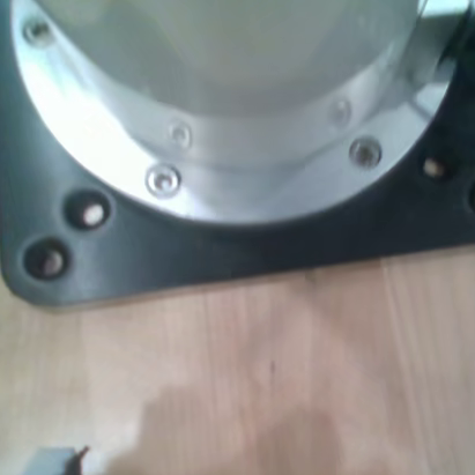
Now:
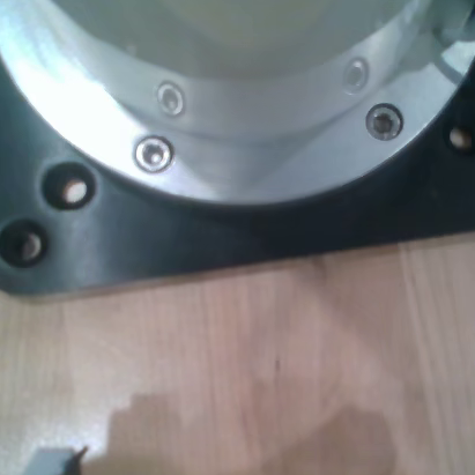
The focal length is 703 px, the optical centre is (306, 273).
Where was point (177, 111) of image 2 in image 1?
[185, 144]
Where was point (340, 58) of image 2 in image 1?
[326, 98]
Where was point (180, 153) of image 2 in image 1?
[187, 180]
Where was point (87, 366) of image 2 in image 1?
[101, 370]
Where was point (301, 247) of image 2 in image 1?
[293, 262]
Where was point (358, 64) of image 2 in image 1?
[342, 103]
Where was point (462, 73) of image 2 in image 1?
[433, 111]
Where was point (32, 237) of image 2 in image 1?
[54, 254]
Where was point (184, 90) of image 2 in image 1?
[191, 126]
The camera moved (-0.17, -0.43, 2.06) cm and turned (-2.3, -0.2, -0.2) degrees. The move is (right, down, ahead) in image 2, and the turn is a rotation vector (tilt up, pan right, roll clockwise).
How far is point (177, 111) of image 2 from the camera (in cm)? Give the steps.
Same point in image 1: (185, 144)
Lens distortion: small
With the camera's turn undone = (185, 144) rotated by (2.3, 0.2, 0.2) degrees = (187, 114)
Disparity in x = 187 − 177 = 10 px
Pixels from centre = 187 − 306 = -119 px
Depth = (focal length × move right − pixels from centre × move ahead) / disparity = (703 × (-0.17) − (-119) × 2.06) / 10 = (-119.51 − (-245.14)) / 10 = 125.63 / 10 = 12.6 cm
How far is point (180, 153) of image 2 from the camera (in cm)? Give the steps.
Same point in image 1: (187, 180)
Lens distortion: small
With the camera's turn undone = (187, 180) rotated by (2.3, 0.2, 0.2) degrees = (189, 151)
Disparity in x = 189 − 180 = 9 px, too small to triangulate
Depth ≈ 14.7 cm
